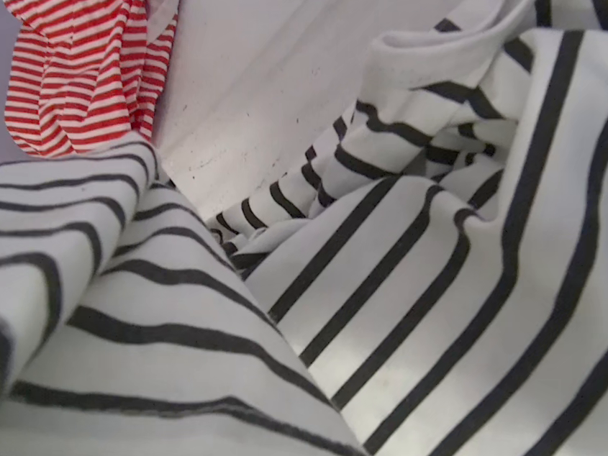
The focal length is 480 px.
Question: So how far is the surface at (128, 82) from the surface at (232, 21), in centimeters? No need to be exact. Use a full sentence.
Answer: A straight line from the surface at (128, 82) to the surface at (232, 21) would be 10 cm long.

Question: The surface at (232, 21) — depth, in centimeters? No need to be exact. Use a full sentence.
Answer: Looking through the camera, the surface at (232, 21) is about 36 cm away.

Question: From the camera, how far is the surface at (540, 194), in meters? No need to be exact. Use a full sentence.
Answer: The surface at (540, 194) has a depth from the camera of 0.15 m.

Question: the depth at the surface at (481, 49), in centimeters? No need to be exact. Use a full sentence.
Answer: The camera is separated from the surface at (481, 49) by 17 cm.

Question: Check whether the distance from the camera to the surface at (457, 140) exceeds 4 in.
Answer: Yes

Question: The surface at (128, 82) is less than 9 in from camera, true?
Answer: No

